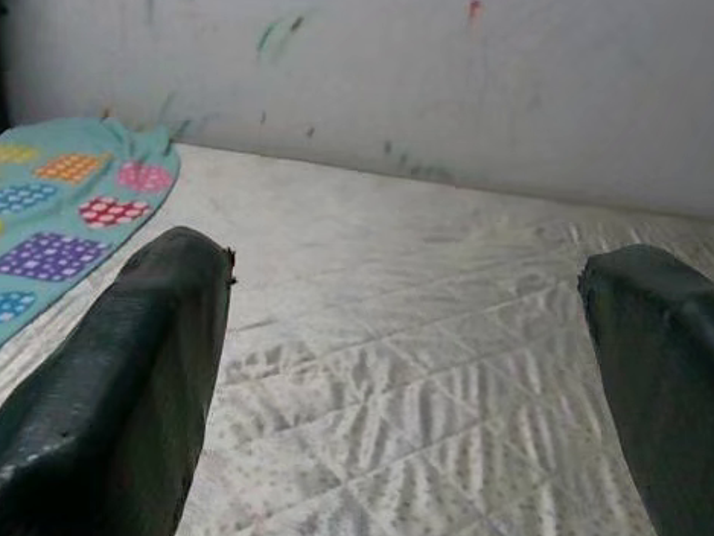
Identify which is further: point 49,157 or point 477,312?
point 49,157

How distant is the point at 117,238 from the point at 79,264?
10.0 cm

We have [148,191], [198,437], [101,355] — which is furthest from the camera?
[148,191]

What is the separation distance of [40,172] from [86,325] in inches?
51.79

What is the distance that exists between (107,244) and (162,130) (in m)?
0.567

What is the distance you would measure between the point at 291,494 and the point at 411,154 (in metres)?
0.990

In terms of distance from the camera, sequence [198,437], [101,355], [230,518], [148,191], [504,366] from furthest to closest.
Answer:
[148,191], [504,366], [230,518], [198,437], [101,355]

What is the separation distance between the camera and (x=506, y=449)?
0.700 metres

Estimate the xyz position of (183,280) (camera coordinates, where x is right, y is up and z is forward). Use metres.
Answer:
(-0.022, -0.002, 0.079)

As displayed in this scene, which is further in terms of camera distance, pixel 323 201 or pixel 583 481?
pixel 323 201

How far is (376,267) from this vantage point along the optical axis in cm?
105.0

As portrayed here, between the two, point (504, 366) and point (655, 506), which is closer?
point (655, 506)

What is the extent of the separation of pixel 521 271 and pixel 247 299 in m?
0.481

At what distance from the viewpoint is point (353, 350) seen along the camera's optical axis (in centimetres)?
83.3

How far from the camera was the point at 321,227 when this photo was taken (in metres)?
1.164

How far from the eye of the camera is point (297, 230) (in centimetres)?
114.0

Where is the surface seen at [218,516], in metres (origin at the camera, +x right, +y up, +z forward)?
(-0.128, -0.229, 0.585)

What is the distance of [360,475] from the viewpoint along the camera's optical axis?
2.119 feet

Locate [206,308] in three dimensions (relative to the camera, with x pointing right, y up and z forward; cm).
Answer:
(-2.1, -0.6, 8.7)

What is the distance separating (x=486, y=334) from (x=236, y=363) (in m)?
0.357

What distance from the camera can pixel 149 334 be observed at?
0.068 meters

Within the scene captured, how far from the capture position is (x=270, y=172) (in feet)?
4.551

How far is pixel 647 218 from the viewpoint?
1357 mm
